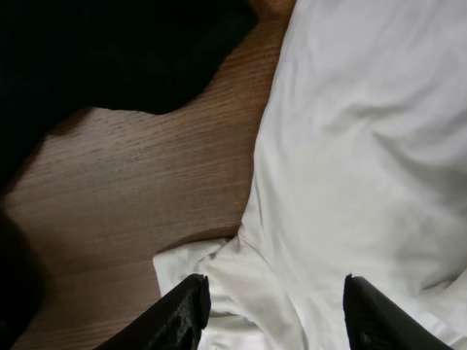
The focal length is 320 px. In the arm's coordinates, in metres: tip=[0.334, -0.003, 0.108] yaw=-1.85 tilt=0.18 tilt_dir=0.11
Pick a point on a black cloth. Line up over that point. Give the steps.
Black cloth: pixel (68, 54)
Spot straight below the gripper: (289, 180)
Offset right in the picture ~ -0.145 m
Offset up in the picture ~ 0.080 m
Picture right, in the arm's axes = (cos(yaw), sin(yaw)) = (cos(-1.85), sin(-1.85)) = (-0.276, -0.961)
Picture up, in the arm's axes = (-sin(yaw), cos(yaw)) = (0.961, -0.276)
Move = offset right * picture right + offset up * picture up = -0.145 * (-0.276, -0.961) + 0.080 * (0.961, -0.276) = (0.117, 0.117) m
New position = tip + move = (0.334, -0.003) + (0.117, 0.117) = (0.451, 0.114) m
Length of the move = sqrt(0.117**2 + 0.117**2) = 0.165 m
Lined up before the move (within 0.02 m)? 0.165 >= 0.02, so no
